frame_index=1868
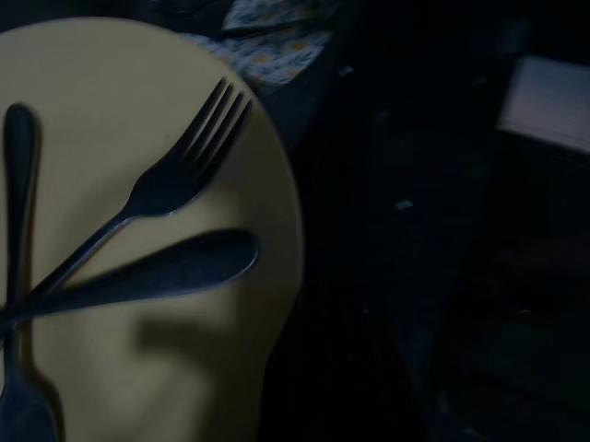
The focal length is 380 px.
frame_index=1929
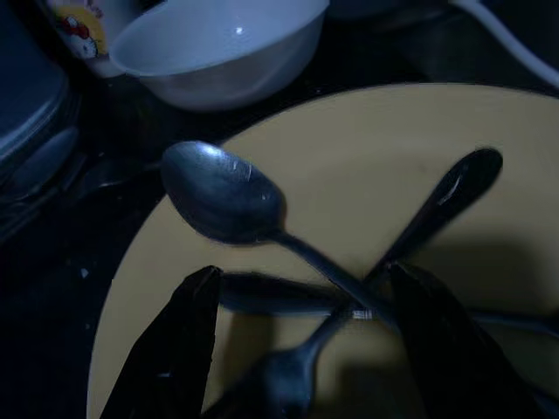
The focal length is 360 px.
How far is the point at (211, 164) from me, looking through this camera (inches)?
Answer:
5.8 inches
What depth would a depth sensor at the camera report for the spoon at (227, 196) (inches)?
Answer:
5.8 inches
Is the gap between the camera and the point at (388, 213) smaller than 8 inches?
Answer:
yes
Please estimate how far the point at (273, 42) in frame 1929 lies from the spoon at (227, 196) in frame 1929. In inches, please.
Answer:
3.7 inches
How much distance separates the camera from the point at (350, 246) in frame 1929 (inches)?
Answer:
5.4 inches
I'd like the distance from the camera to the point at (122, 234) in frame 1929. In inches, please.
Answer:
7.2 inches
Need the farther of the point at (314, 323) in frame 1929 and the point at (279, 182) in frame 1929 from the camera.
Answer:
the point at (279, 182) in frame 1929
